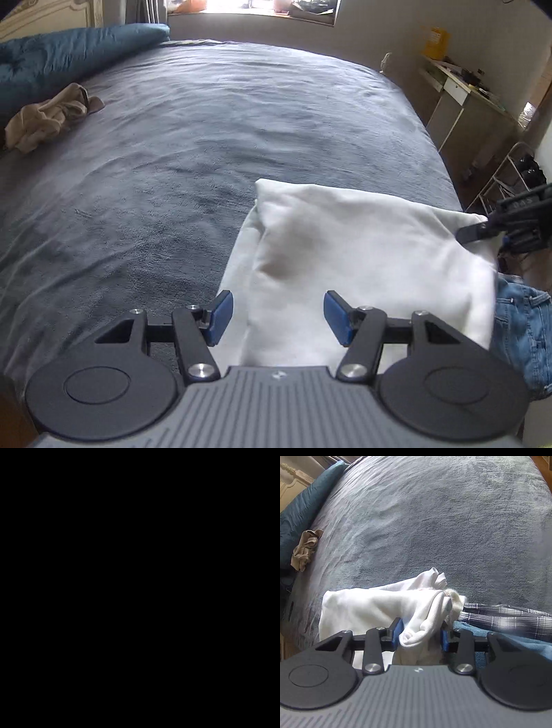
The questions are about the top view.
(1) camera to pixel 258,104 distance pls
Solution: 628 millimetres
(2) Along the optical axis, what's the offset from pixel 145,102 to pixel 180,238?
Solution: -235 millimetres
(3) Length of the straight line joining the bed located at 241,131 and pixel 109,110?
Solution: 435 millimetres
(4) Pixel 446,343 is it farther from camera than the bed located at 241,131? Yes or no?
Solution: no
